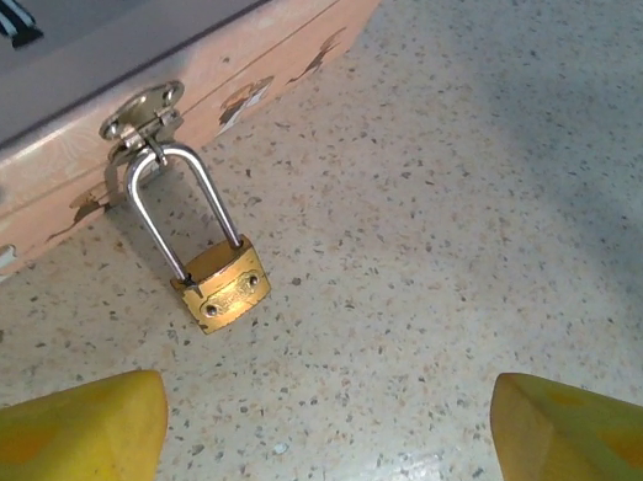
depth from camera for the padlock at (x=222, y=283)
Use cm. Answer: ~16.3 centimetres.
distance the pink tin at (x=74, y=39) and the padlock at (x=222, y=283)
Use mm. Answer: ~87 millimetres.
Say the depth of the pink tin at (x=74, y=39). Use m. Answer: ~0.100 metres.
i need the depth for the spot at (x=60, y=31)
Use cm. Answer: ~9.9 centimetres.
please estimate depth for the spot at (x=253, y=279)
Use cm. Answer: ~17.0 centimetres.
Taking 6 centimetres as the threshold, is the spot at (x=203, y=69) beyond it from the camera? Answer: Yep.
